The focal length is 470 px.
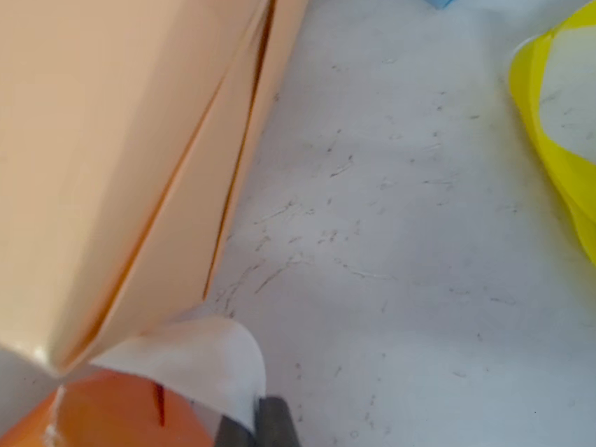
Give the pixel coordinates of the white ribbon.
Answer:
(205,352)

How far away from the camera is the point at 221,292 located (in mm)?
191

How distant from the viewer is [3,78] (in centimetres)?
6.4

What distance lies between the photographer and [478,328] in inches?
7.66

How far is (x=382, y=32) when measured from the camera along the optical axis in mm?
207

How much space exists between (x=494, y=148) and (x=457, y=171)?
1.8cm

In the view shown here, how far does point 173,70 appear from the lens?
6.9 cm

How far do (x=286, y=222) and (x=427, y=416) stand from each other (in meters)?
0.084

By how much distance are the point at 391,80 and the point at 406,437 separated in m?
0.132

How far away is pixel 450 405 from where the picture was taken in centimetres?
19.1

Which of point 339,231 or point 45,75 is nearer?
point 45,75

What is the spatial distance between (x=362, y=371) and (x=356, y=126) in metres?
0.091

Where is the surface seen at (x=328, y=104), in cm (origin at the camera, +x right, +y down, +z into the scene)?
(1.3, -4.9, 20.2)

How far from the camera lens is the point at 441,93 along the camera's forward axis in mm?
205

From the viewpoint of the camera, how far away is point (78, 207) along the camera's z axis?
0.064 meters

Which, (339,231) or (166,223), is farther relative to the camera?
(339,231)

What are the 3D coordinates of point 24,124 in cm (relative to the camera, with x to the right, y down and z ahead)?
(-4.0, -1.4, 6.4)

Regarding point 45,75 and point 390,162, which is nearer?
point 45,75
